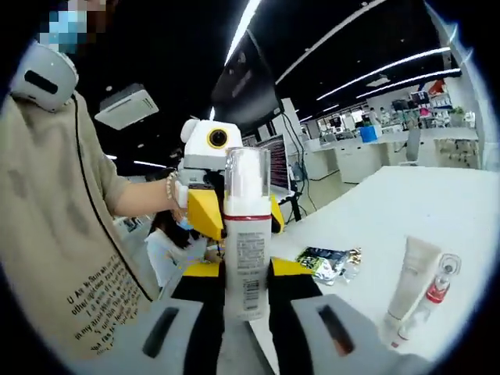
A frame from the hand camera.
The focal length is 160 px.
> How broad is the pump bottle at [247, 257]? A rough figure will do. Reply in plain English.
27 millimeters
